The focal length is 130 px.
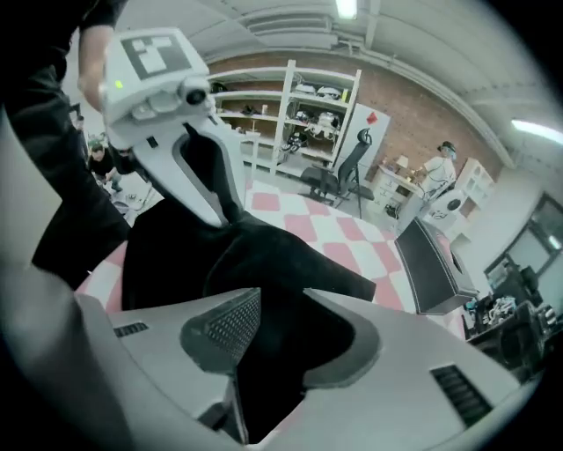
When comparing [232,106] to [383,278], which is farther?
[232,106]

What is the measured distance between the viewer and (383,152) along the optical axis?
1991 mm

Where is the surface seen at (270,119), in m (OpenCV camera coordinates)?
(-0.168, -1.820, 1.973)

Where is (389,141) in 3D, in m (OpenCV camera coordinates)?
(2.042, -1.541, 1.837)

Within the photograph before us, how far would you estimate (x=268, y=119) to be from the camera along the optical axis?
1.982m

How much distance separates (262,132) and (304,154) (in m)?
0.959

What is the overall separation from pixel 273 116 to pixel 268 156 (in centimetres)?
78.2

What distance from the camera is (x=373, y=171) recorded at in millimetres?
2243

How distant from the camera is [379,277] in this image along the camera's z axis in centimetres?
20.8

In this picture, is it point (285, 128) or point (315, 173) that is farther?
point (285, 128)

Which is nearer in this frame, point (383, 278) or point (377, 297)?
point (377, 297)

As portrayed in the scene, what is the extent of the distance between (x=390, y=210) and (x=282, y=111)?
2.754 metres

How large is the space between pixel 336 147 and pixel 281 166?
1.070 m

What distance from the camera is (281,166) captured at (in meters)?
2.472

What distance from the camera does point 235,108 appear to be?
92.34 inches

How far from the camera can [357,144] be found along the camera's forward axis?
133.1 cm

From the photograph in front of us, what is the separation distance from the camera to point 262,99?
2067mm
